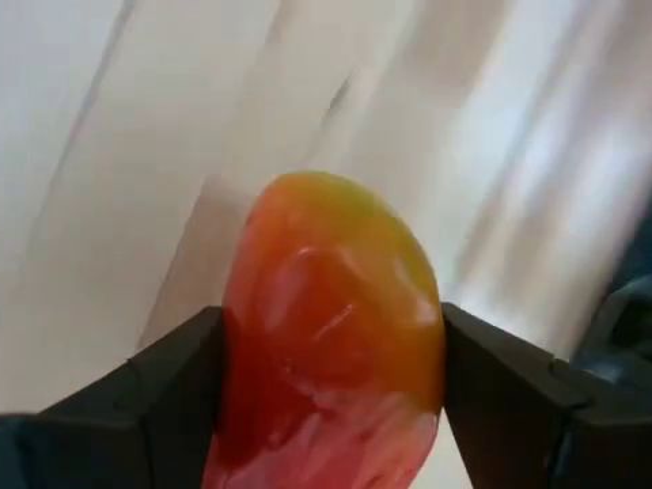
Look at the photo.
Depth estimate for the spot at [614, 196], please.
1. 25 cm
2. 40 cm
1
Measure how far the spot at [167, 132] and the spot at [375, 443] are from each other.
1. 11 cm
2. 21 cm
3. 6 cm
1
Check the photo: how much farther is the spot at [425, 94] than the spot at [375, 443]?
1. 4 cm
2. 9 cm
2
